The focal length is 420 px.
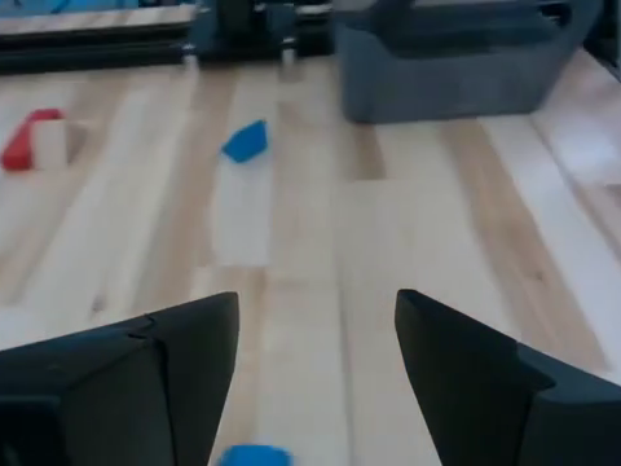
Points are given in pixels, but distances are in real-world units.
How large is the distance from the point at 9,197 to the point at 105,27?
0.950ft

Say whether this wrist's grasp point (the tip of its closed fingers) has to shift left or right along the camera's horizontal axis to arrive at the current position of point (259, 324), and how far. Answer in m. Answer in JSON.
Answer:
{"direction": "left", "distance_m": 0.031}

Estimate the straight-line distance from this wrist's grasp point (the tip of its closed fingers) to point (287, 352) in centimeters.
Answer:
12.4

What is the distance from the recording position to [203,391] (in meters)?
0.075

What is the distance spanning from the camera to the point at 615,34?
433mm

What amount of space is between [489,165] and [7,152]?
0.393 meters

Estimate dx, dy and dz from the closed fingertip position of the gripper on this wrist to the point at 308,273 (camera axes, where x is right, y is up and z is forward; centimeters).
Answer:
(-0.3, -0.5, 15.1)

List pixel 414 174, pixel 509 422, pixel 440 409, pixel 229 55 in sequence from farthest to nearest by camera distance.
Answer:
pixel 229 55, pixel 414 174, pixel 440 409, pixel 509 422

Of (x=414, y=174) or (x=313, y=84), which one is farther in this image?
(x=313, y=84)

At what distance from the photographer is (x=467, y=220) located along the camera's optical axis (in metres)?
0.291

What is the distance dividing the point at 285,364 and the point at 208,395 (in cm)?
14.8

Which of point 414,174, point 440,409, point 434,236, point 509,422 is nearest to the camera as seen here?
point 509,422

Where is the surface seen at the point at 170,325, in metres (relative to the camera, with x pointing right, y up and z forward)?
(-0.027, -0.018, 0.078)

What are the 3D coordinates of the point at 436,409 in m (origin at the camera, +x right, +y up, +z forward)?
(0.025, -0.036, 0.086)

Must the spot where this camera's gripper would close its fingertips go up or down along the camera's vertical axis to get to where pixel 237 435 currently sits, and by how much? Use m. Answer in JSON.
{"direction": "down", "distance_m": 0.076}

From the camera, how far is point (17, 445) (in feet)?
0.112

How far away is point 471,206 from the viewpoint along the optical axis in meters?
0.300

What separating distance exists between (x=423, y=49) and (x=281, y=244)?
0.302m

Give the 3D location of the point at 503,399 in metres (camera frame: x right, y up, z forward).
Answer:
(0.029, -0.025, 0.065)

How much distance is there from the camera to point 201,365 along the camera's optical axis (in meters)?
0.073

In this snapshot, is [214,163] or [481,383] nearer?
[481,383]

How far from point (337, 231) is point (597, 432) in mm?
238

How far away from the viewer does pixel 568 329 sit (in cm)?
23.5

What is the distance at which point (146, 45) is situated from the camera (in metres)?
0.462

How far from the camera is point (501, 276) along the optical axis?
0.258m

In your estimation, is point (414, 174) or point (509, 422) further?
point (414, 174)

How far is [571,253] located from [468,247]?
2.39 inches
